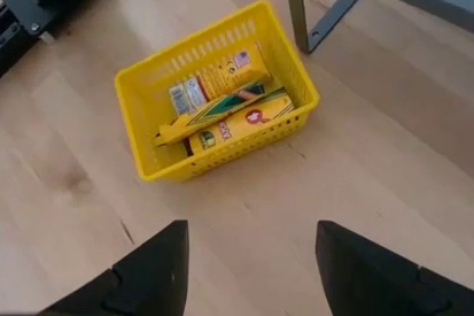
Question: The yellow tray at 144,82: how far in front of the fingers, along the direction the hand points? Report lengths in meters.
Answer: Approx. 0.263 meters.

